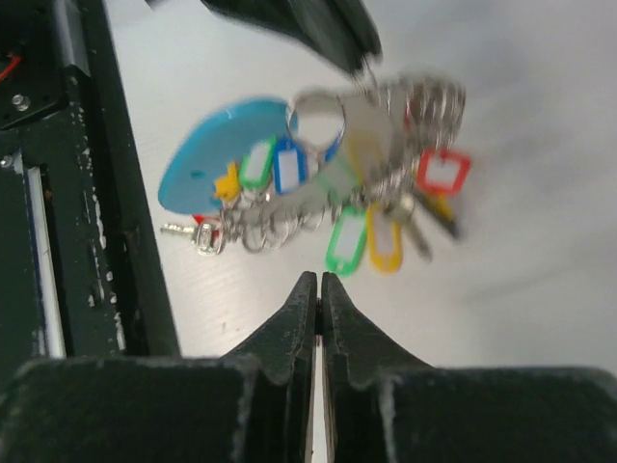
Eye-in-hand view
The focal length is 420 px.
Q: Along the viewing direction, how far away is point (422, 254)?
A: around 26.9 cm
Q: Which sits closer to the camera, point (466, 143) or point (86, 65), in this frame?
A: point (466, 143)
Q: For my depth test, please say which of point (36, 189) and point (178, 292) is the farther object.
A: point (36, 189)
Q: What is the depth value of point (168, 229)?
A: around 31.9 cm
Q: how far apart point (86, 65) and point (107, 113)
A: around 5.9 cm
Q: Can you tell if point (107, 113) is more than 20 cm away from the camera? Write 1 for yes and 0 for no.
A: 1
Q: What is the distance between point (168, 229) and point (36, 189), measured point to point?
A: around 13.1 cm
